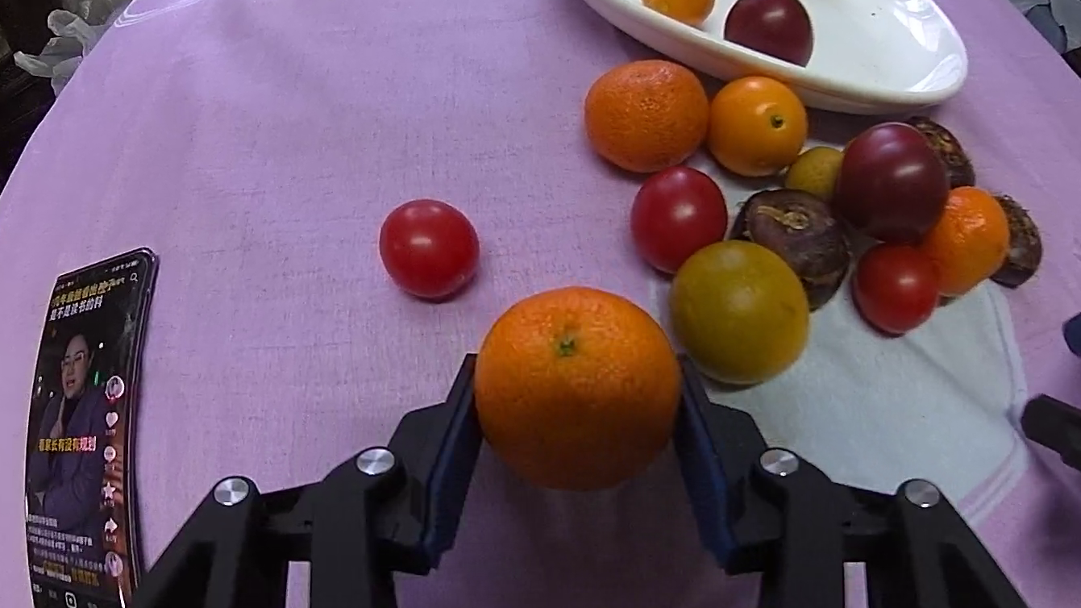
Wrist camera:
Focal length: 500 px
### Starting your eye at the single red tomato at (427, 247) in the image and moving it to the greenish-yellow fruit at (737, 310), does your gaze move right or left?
Right.

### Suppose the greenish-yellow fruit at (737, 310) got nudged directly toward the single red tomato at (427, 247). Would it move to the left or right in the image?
Left.

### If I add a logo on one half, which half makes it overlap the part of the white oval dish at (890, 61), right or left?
Right.

